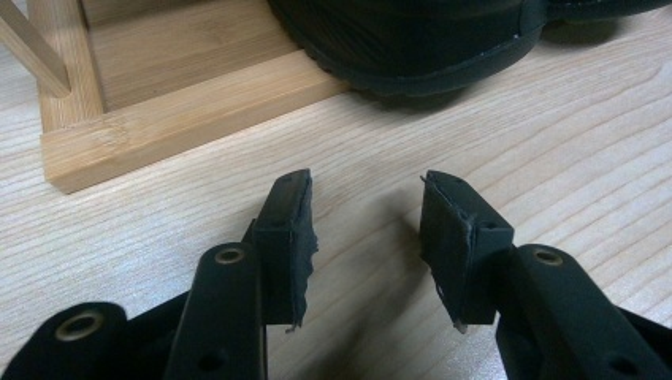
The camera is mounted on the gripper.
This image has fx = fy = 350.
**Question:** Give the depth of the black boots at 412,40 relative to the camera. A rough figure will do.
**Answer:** Around 0.10 m.

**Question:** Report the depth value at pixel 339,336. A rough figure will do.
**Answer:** Around 0.10 m.

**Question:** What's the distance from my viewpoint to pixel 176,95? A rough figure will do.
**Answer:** Around 0.12 m.

